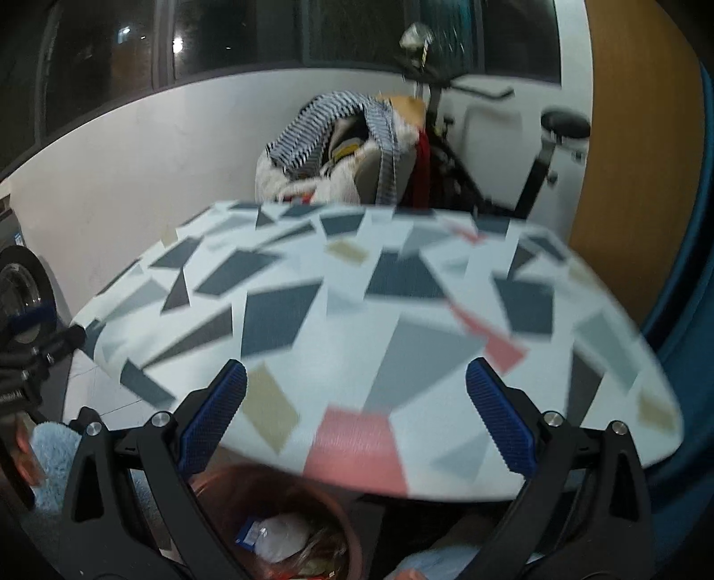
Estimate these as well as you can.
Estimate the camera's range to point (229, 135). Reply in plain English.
The range from the camera to point (229, 135) is 38.5 inches.
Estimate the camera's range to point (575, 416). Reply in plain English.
The range from the camera to point (575, 416) is 7.3 inches.
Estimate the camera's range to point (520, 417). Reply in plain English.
The range from the camera to point (520, 417) is 2.7 inches.
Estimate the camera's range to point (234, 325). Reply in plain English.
The range from the camera to point (234, 325) is 12.6 inches.
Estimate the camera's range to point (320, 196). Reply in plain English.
The range from the camera to point (320, 196) is 33.3 inches.
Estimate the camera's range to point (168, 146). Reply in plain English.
The range from the camera to point (168, 146) is 33.1 inches.
